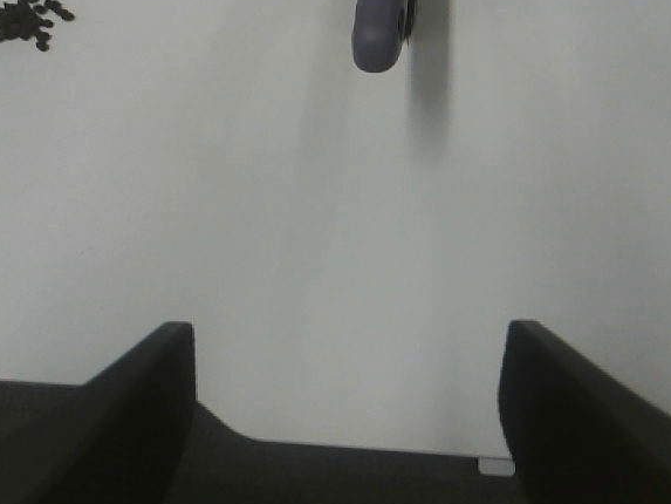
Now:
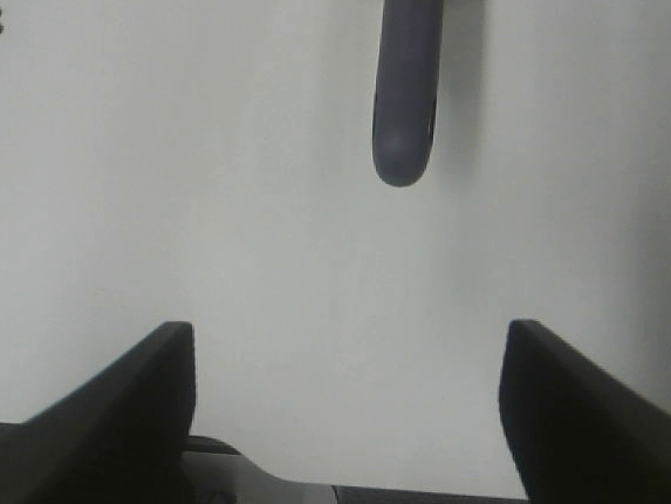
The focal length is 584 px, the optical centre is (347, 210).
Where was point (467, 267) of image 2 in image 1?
[440, 233]
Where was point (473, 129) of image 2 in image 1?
[442, 123]
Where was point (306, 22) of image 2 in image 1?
[303, 48]
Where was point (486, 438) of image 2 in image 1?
[464, 395]
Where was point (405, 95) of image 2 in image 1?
[378, 3]
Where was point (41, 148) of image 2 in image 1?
[63, 133]
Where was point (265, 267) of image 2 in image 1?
[251, 231]
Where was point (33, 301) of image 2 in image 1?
[24, 260]
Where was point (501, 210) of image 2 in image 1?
[469, 185]
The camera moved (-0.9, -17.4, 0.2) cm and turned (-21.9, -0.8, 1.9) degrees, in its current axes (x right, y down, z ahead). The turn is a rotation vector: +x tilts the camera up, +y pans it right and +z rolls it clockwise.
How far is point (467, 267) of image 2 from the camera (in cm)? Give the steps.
Match in image 1: (440, 233)
Lens distortion: small
With the camera's turn undone = (440, 233) rotated by (21.9, 0.8, -1.9) degrees = (451, -2)
Shift in y = -2 - 267 = -269 px
Pixels from centre = -2 - 210 = -212 px
Depth = (focal length · move down - pixels from centre · move ahead) / shift = (584 · (-17.4) - (-212) · 0.2) / (-269) = (-10161.6 - (-42.4)) / (-269) = -10119.2 / (-269) = 37.6 cm
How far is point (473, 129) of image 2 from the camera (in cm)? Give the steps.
Match in image 1: (442, 123)
Lens distortion: small
With the camera's turn undone = (442, 123) rotated by (21.9, 0.8, -1.9) degrees = (458, -137)
Shift in y = -137 - 129 = -266 px
Pixels from centre = -137 - 210 = -347 px
Depth = (focal length · move down - pixels from centre · move ahead) / shift = (584 · (-17.4) - (-347) · 0.2) / (-266) = (-10161.6 - (-69.4)) / (-266) = -10092.2 / (-266) = 37.9 cm
